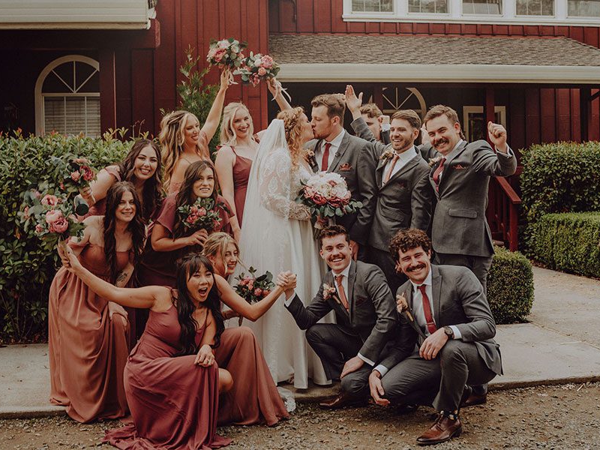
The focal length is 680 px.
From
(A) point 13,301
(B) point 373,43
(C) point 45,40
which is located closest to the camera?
(A) point 13,301

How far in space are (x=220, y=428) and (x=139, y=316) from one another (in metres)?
1.46

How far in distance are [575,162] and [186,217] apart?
8.61 meters

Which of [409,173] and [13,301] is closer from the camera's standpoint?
[409,173]

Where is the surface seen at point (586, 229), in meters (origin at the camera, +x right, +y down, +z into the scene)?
(4.36, 0.07, 10.40)

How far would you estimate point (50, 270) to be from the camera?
666cm

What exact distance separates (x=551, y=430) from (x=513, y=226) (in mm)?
7843

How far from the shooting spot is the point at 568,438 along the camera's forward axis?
173 inches

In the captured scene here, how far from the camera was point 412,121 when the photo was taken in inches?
211

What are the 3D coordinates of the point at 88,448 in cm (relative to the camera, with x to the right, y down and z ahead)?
(-131, 139, 425)

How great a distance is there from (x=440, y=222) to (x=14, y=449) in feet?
10.9

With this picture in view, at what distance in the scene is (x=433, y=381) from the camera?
4.57 m

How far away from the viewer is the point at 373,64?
1261 centimetres

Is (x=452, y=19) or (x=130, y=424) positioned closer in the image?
(x=130, y=424)

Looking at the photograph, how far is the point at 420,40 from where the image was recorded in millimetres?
14829

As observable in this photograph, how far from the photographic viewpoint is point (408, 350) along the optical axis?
4862 millimetres

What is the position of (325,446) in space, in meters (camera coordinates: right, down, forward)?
(0.16, 1.39, 4.28)

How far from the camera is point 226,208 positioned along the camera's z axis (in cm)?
545

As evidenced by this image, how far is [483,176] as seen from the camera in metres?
5.11

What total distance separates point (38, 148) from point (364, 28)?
985 cm

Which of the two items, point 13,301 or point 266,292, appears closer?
point 266,292

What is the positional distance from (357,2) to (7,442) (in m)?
12.6

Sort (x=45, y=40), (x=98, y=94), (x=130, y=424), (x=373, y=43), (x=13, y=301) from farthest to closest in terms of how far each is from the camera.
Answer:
(x=373, y=43)
(x=98, y=94)
(x=45, y=40)
(x=13, y=301)
(x=130, y=424)
